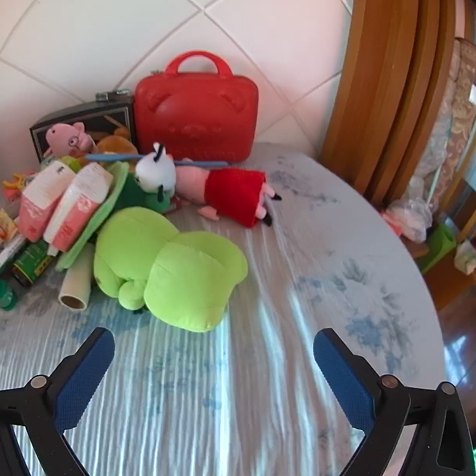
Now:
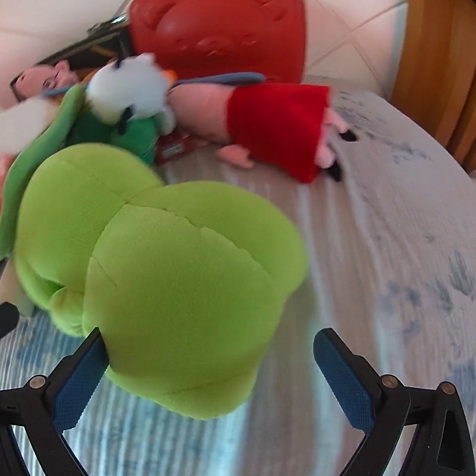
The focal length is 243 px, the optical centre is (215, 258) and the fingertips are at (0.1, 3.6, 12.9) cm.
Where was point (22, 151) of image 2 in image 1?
[103, 204]
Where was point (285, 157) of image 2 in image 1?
[238, 214]
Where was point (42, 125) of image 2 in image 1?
[107, 187]
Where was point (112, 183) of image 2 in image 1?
[160, 232]
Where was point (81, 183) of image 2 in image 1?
[145, 231]
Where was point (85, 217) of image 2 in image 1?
[149, 247]
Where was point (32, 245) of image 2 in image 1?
[117, 260]
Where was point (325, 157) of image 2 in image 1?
[261, 212]
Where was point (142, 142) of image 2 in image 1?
[164, 205]
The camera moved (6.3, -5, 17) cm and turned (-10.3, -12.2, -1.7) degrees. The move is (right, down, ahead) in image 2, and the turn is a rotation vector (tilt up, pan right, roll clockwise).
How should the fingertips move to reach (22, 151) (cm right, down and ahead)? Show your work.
Same point in image 1: (103, 204)
Lens distortion: too large to triangulate
Depth: about 12.2 cm
Right of the camera: about -14.0 cm
Down from the camera: about -7.8 cm
Offset = (right, down, depth) - fingertips = (-14.0, -7.8, 12.2) - (0.1, 3.6, 12.9) = (-14.1, -11.4, -0.7) cm
Between the fingers? no
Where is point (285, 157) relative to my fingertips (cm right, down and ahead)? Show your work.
Same point in image 1: (238, 214)
Lens distortion: too large to triangulate
Depth: about 21.8 cm
Right of the camera: about 6.9 cm
Down from the camera: about -9.9 cm
Offset = (right, down, depth) - fingertips = (6.9, -9.9, 21.8) - (0.1, 3.6, 12.9) = (6.8, -13.5, 8.9) cm
Between the fingers? no
